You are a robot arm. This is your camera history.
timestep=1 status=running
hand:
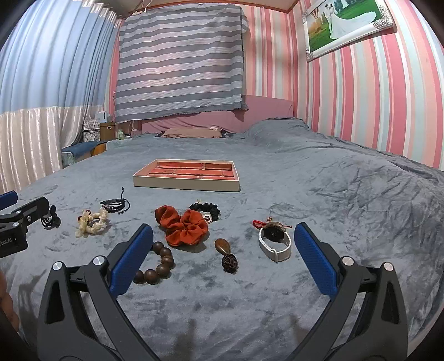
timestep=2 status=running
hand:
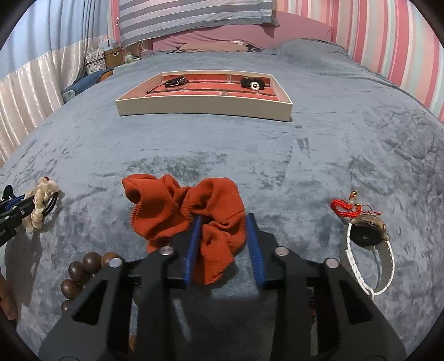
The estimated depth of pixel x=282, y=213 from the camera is 0.15 m.
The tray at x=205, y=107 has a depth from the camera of 0.27 m.
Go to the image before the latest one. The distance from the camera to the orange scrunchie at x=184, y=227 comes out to 0.29 m.
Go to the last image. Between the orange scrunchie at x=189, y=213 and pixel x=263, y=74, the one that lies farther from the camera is pixel x=263, y=74.
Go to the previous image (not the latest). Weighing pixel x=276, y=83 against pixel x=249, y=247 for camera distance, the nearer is pixel x=249, y=247.
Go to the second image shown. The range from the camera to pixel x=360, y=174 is 0.18 m.
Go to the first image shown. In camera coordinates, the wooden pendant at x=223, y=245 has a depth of 0.27 m.
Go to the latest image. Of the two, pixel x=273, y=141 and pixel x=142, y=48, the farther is pixel x=142, y=48.
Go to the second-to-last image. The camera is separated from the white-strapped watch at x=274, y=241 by 0.30 m.
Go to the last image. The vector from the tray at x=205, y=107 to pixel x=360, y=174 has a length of 0.26 m.
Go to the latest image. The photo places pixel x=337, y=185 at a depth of 0.16 m.
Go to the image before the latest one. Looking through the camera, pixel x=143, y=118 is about 1.97 m away.
